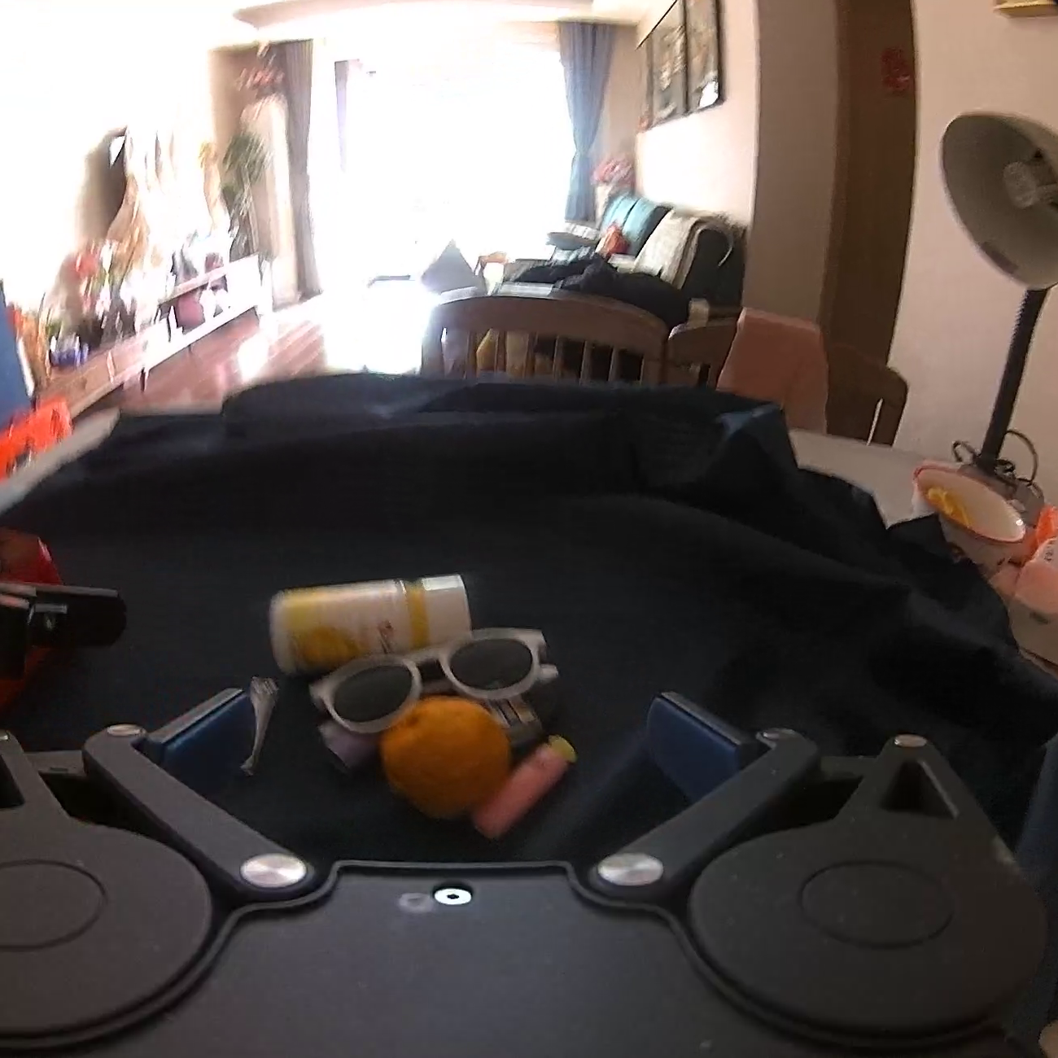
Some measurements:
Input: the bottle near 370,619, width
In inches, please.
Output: 1.6 inches
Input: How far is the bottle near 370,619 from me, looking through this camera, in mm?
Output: 317 millimeters
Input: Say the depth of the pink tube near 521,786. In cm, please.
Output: 25.6 centimeters
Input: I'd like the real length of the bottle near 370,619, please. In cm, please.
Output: 10.7 centimeters
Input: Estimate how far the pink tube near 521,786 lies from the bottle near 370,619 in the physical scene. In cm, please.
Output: 11.8 centimeters
